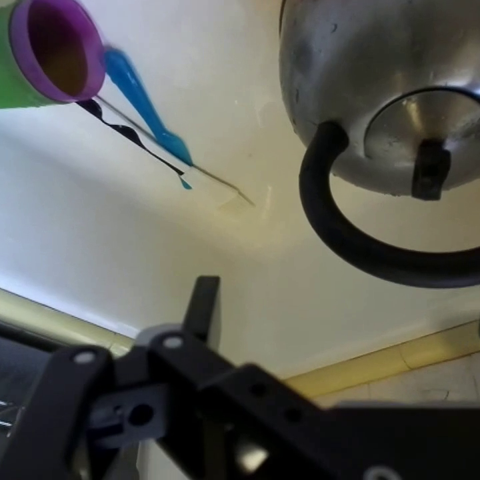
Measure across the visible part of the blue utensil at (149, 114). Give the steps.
Real span: about 12.7 cm
Endpoints: (105, 47), (179, 159)
Apparent span = sqrt((179 - 105)^2 + (159 - 47)^2) = 134 px
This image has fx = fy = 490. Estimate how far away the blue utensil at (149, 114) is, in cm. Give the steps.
Distance from the camera = focal length * real span / apparent span = 490 * 12.7 / 134 = 46.4 cm
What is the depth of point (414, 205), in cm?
46.6
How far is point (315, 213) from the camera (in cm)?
27.2
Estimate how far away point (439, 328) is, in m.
0.434
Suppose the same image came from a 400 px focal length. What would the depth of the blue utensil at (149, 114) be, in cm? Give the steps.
Distance from the camera = focal length * real span / apparent span = 400 * 12.7 / 134 = 37.9 cm
